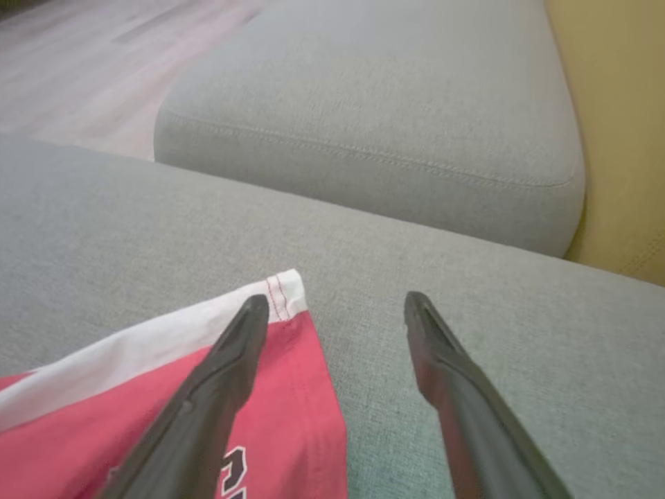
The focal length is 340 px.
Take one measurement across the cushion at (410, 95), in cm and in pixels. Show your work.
Actual size ≈ 49.6 cm
Endpoints: (215, 50), (577, 135)
Size in pixels = √((577 - 215)² + (135 - 50)²) = 372 px
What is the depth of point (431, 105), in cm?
39.3
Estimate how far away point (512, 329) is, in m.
0.19
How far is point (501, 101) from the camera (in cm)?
40.5
